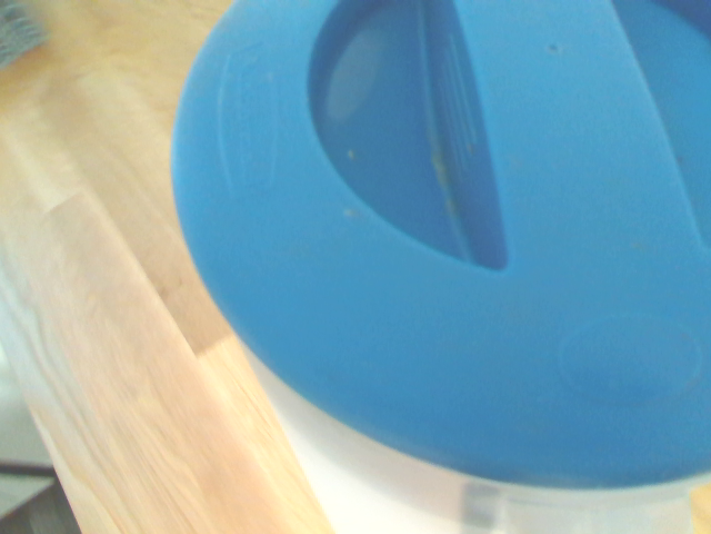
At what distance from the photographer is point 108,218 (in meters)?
0.68

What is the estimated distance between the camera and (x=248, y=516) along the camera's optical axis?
538 millimetres

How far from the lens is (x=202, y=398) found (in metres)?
0.59

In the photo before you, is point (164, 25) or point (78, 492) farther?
point (164, 25)

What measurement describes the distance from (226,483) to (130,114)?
0.41 metres

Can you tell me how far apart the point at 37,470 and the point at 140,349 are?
0.68 meters

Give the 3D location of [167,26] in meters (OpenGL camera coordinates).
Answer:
(-0.217, 0.269, -0.777)

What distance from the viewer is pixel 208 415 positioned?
22.78 inches

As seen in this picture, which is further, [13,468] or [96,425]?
[13,468]

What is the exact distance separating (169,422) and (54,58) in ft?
1.51

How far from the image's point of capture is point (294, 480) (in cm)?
54.5

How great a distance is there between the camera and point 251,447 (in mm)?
561

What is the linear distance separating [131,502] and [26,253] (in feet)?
0.91

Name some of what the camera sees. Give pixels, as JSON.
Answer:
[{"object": "blue lid", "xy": [467, 246]}]

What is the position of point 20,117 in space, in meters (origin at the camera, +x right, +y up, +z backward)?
(-0.370, 0.158, -0.749)

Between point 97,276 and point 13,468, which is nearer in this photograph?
point 97,276

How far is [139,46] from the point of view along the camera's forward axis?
769 millimetres

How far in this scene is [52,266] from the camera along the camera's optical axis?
665mm
